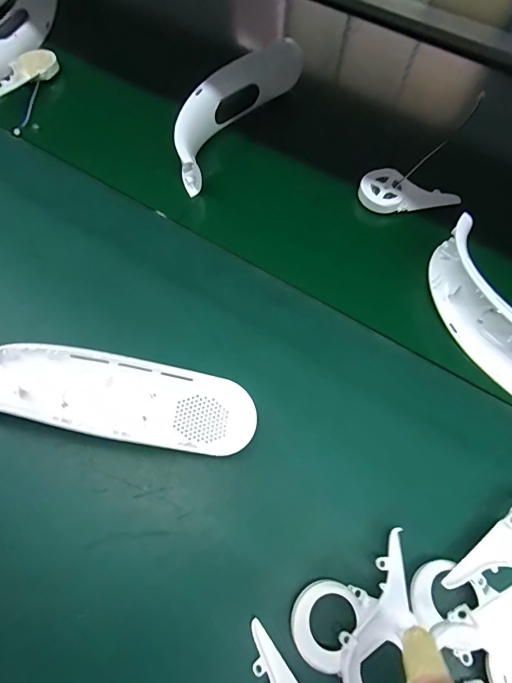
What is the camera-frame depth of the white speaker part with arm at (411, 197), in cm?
37.8
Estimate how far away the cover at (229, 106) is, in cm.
39.1
